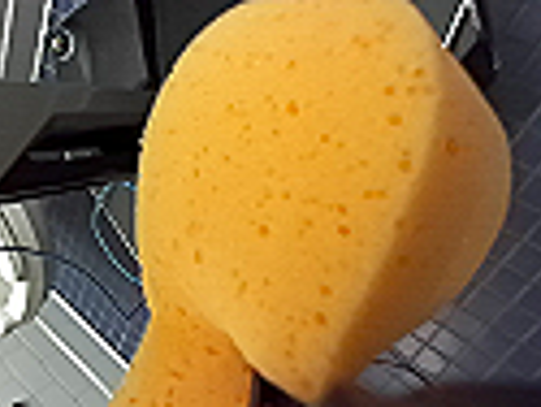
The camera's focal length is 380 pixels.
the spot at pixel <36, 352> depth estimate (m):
1.08
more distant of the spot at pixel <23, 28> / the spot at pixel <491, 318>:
spot at pixel <23, 28>
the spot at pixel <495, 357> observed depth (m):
0.74
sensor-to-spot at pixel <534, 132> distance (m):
0.64
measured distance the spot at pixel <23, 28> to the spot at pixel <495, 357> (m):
1.39
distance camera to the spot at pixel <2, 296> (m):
0.72
